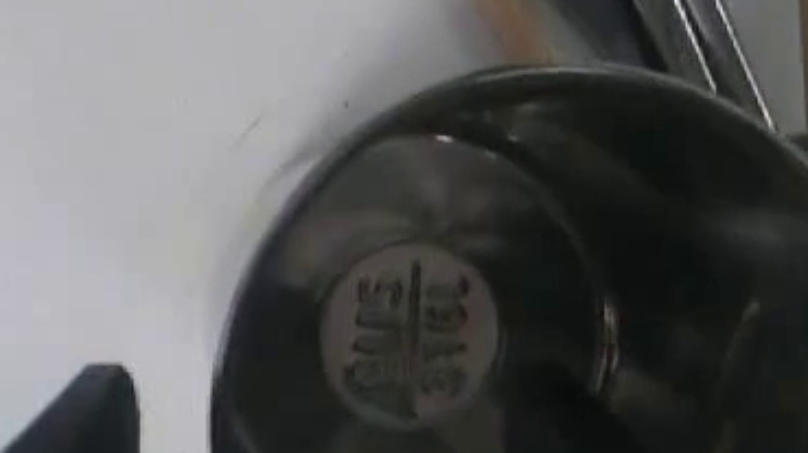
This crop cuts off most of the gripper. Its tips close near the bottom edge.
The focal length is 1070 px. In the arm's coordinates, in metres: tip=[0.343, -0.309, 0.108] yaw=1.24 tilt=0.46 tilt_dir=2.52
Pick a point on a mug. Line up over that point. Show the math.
Mug: pixel (410, 333)
Where the gripper would land: (259, 364)
Error right in the image ≈ 0.028 m
Error up in the image ≈ 0.005 m
Image right, in the arm's axes = (cos(yaw), sin(yaw)) = (cos(1.24), sin(1.24)) = (0.325, 0.946)
Image up, in the arm's axes = (-sin(yaw), cos(yaw)) = (-0.946, 0.325)
Move = error right × image right + error up × image up = 0.028 × (0.325, 0.946) + 0.005 × (-0.946, 0.325) = (0.004, 0.028) m
New position = tip + move = (0.343, -0.309) + (0.004, 0.028) = (0.347, -0.281) m
Distance to move = √(0.004² + 0.028²) = 0.028 m
Lined up already (within 0.02 m)? 0.028 ≥ 0.02, so no
